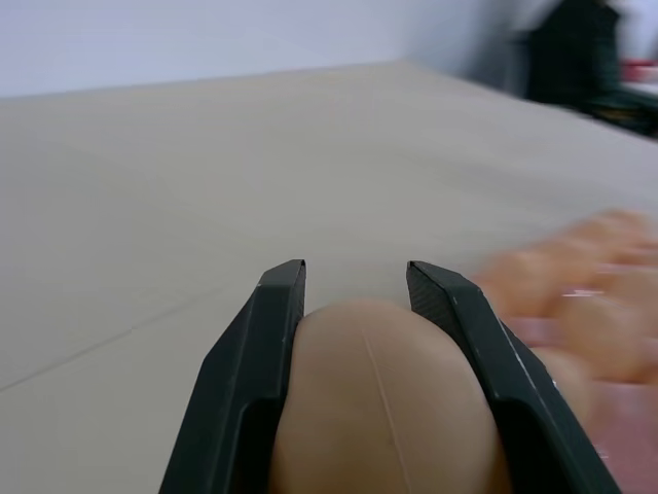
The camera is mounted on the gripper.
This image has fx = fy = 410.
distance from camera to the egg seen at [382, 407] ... 0.058 m.
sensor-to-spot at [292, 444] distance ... 0.058 m.
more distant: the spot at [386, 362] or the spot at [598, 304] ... The spot at [598, 304].
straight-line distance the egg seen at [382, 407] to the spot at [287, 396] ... 0.014 m.
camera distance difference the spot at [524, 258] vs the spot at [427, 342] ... 0.164 m.
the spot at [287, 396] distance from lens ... 0.061 m.
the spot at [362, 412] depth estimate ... 0.058 m.
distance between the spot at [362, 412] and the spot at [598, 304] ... 0.182 m.
